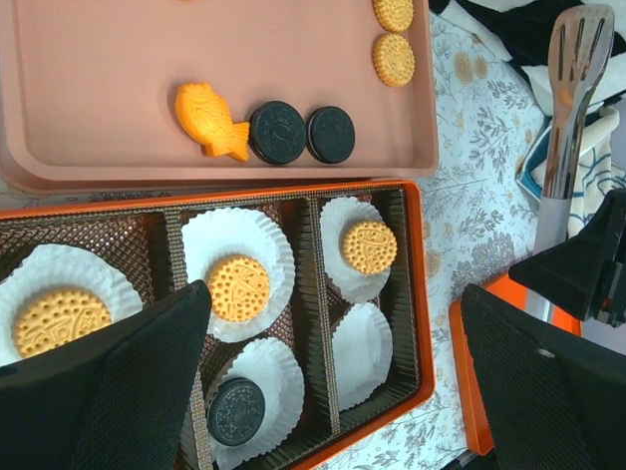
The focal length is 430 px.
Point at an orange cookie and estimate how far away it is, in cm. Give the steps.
Location: (236, 286)
Endpoints: (232, 255), (247, 320)
Size in pixels = sqrt((247 - 232)**2 + (320 - 255)**2) = 67 px
Actual size ~ 4.9 cm
Depth = focal length * actual size / size in pixels = 430 * 4.9 / 67 = 31.4 cm
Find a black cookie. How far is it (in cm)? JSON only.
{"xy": [235, 412], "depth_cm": 30.9}
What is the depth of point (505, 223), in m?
0.584
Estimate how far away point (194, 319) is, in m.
0.132
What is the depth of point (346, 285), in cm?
37.9
